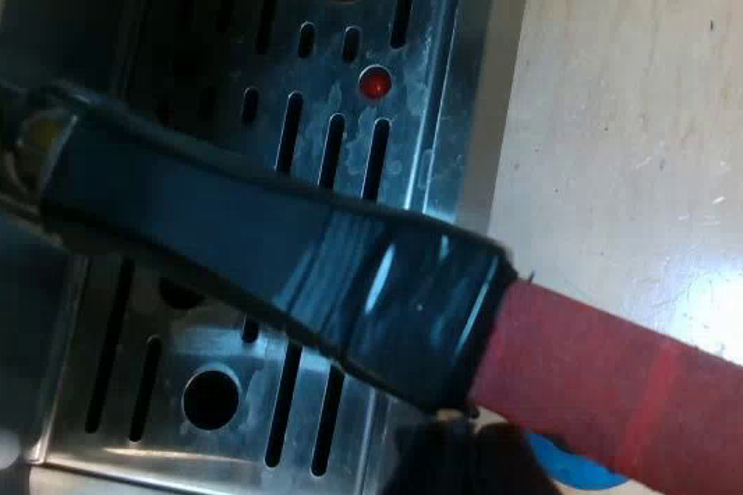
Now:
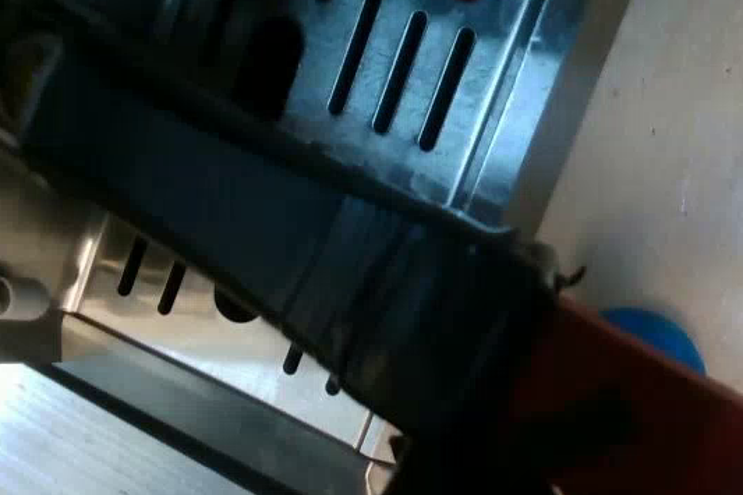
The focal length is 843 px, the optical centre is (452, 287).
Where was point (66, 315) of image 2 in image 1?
[33, 467]
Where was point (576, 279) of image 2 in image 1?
hidden
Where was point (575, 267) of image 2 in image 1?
hidden
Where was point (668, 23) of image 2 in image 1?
[546, 101]
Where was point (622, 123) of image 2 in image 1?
[528, 190]
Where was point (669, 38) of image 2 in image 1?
[550, 113]
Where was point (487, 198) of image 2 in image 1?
hidden
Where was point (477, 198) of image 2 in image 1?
hidden
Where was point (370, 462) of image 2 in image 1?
out of view
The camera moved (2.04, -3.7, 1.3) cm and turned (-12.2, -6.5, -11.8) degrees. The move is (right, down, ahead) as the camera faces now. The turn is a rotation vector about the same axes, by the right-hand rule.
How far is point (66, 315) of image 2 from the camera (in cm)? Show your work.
Same point in image 1: (33, 467)
Lens distortion: small
Corrected for the turn = (33, 467) rotated by (12.2, 6.5, 11.8) degrees = (142, 208)
Disparity in y = 208 − 315 = -107 px
Pixels from centre = 208 − 287 = -79 px
Depth = (focal length × move down − pixels from centre × move ahead) ÷ disparity = (843 × (-3.7) − (-79) × 1.3) ÷ (-107) = (-3119.1 − (-102.7)) ÷ (-107) = -3016.4 ÷ (-107) = 28.2 cm
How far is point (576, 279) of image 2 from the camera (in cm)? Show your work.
Same point in image 1: hidden, so can't triangulate
Estimated depth ≈ 28.5 cm
